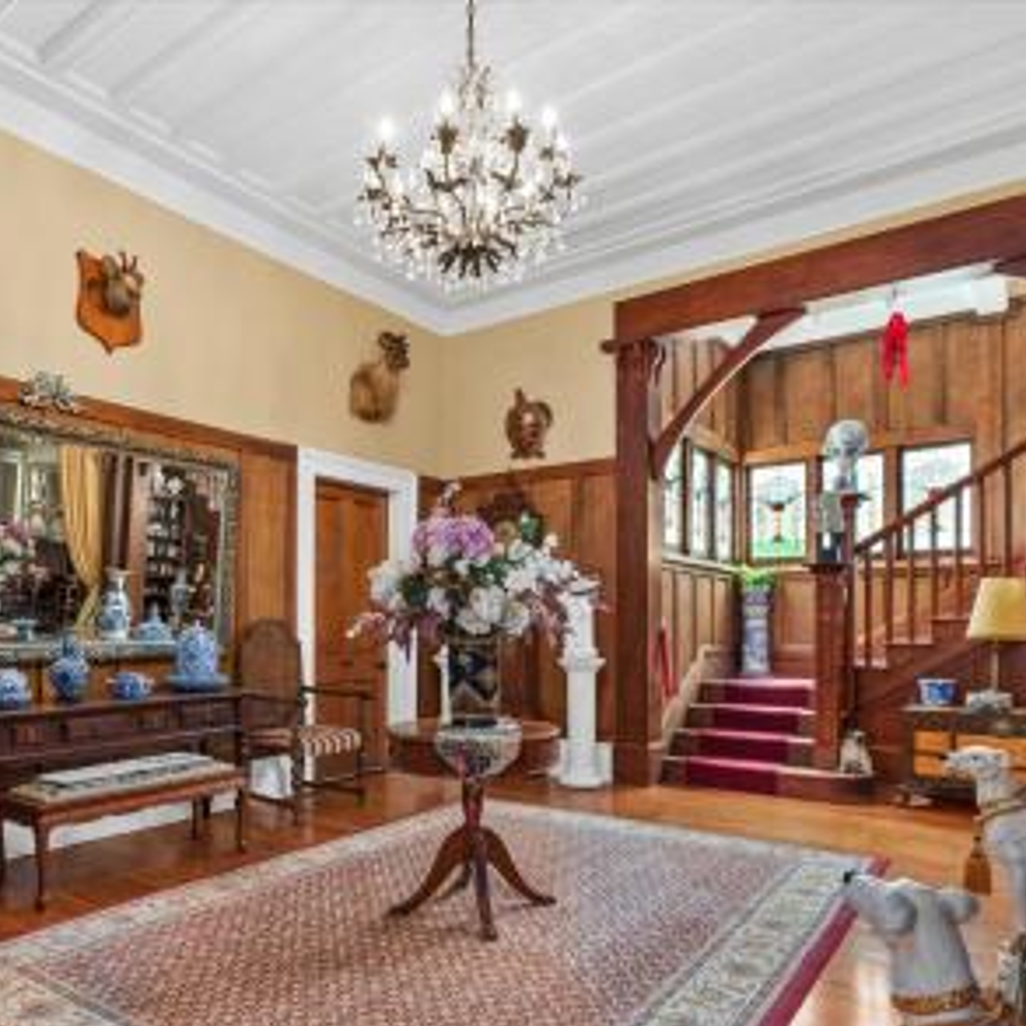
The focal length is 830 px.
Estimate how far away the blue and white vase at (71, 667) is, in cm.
403.9
